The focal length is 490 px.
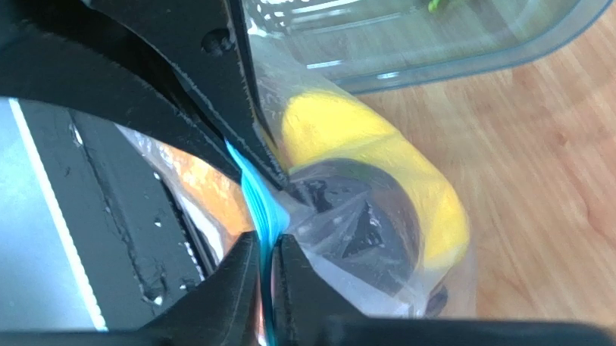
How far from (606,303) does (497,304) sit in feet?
0.221

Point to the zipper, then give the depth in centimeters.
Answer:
[256, 194], 15.4 centimeters

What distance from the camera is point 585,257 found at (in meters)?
0.348

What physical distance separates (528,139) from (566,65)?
0.057 metres

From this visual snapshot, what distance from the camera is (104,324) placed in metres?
0.453

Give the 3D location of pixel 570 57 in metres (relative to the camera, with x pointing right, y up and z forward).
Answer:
(0.183, 0.081, 0.360)

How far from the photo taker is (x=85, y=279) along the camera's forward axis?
462 millimetres

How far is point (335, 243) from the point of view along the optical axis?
0.180 metres

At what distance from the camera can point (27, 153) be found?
19.52 inches

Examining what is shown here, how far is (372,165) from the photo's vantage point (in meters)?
0.207

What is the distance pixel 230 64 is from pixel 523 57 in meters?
0.306

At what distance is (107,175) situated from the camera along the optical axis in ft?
1.522

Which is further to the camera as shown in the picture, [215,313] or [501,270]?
[501,270]

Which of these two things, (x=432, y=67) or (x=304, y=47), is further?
(x=304, y=47)

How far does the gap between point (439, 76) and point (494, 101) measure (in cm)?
4.3

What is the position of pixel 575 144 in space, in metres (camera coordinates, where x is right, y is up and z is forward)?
(0.185, 0.020, 0.355)

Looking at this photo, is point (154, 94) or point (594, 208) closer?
point (154, 94)

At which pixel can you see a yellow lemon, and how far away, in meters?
(357, 131), 0.216 meters

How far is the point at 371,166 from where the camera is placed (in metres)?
0.206

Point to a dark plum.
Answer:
(361,238)
